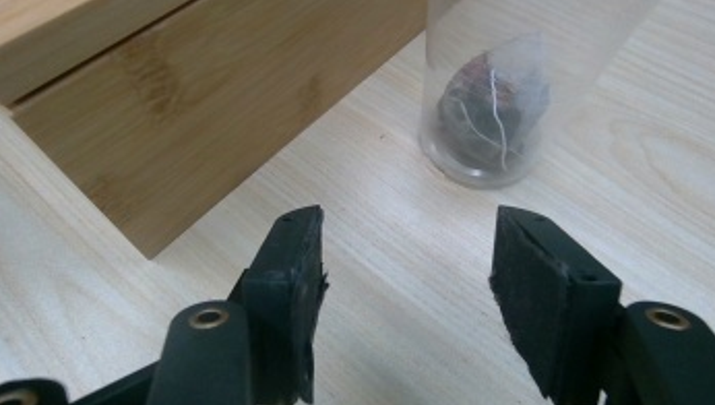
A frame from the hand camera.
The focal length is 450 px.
Input: Report the depth value at the spot at pixel 360,42.
Output: Approximately 7.3in.
Input: Report the depth value at the spot at pixel 91,253.
Output: Approximately 6.3in.
Input: Report the depth value at the spot at pixel 129,193.
Output: Approximately 5.2in.
Input: Report the depth value at the spot at pixel 451,100.
Output: Approximately 5.7in.
Input: Report the depth value at the spot at pixel 63,100.
Output: Approximately 4.0in.
Input: Report the depth value at the spot at pixel 290,346.
Output: Approximately 2.8in.
Input: The spot at pixel 160,162 is how far from the spot at pixel 451,100?
Output: Approximately 3.6in.
